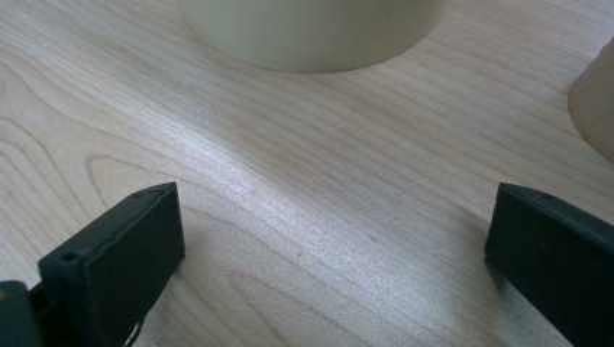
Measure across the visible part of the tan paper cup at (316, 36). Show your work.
Real size ≈ 9.8 cm
Edges: (199, 36), (425, 36)
Size in the image = 425 − 199 = 226 px
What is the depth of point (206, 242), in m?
0.099
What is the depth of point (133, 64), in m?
0.133
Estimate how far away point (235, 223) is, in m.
0.101
